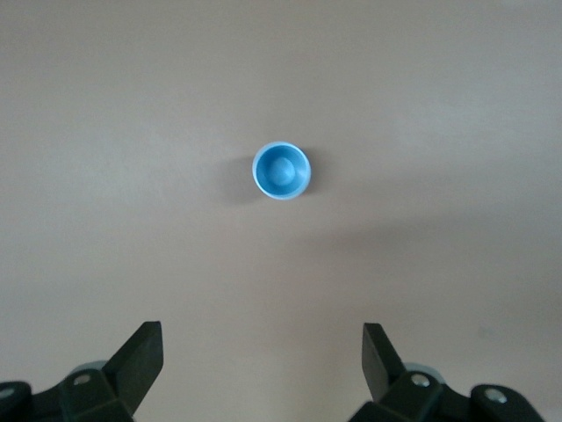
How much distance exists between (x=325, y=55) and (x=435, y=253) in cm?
39.0

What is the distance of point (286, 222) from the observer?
0.59 metres

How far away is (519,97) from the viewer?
1.894 ft

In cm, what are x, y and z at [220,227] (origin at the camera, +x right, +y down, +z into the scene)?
(-10.8, 2.1, 58.3)

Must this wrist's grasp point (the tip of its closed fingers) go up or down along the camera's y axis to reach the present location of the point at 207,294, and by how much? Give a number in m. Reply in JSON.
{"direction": "down", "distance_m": 0.077}

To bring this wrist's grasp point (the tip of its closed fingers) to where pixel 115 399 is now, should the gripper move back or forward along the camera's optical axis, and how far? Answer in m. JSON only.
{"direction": "back", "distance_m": 0.072}

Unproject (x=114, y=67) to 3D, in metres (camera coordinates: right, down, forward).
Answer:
(-0.274, -0.239, 0.546)

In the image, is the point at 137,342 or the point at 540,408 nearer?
the point at 137,342

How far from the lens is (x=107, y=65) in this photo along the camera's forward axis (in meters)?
0.55

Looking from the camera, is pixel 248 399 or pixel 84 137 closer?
pixel 84 137

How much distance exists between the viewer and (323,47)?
1.822 feet

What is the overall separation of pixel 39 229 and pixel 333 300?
0.52 meters

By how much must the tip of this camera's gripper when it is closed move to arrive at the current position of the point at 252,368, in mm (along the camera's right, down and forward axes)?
(-46, 217, 451)

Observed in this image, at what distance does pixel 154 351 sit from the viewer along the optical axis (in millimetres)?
144

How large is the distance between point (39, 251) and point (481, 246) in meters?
0.77

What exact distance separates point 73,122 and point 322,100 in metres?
0.41

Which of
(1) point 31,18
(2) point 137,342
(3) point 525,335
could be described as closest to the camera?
(2) point 137,342

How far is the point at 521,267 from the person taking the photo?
61.3 cm

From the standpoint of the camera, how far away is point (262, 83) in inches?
21.98

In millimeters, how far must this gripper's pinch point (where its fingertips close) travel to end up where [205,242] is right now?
439

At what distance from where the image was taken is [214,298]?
0.60 metres

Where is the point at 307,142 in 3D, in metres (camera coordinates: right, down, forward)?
(0.040, -0.121, 0.573)

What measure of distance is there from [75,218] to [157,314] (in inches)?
8.47

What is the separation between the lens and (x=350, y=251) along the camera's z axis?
0.60 meters

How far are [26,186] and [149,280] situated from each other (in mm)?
254

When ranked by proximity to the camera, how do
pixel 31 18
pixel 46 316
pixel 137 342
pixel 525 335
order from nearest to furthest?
pixel 137 342, pixel 31 18, pixel 46 316, pixel 525 335

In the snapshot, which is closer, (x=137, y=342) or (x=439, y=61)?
(x=137, y=342)
